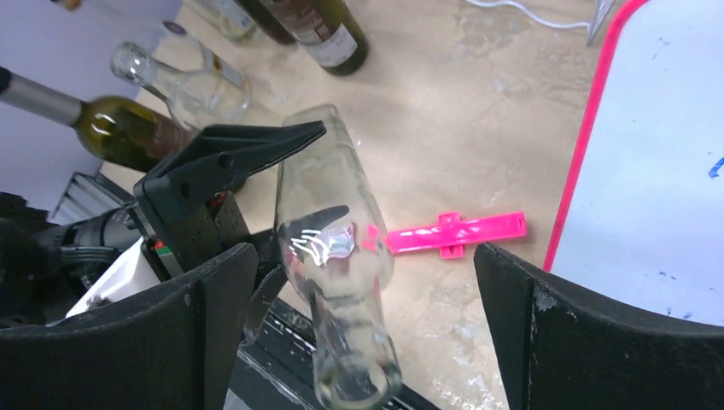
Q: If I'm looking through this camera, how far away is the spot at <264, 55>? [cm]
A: 58.5
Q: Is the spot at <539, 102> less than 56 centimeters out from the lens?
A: yes
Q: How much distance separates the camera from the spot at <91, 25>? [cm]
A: 62.9
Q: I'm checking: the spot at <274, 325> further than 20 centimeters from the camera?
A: yes
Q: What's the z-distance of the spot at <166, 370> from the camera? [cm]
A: 8.4
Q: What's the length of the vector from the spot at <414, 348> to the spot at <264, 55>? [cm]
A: 48.8
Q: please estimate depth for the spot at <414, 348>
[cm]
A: 41.3
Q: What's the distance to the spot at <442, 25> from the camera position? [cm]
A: 47.6
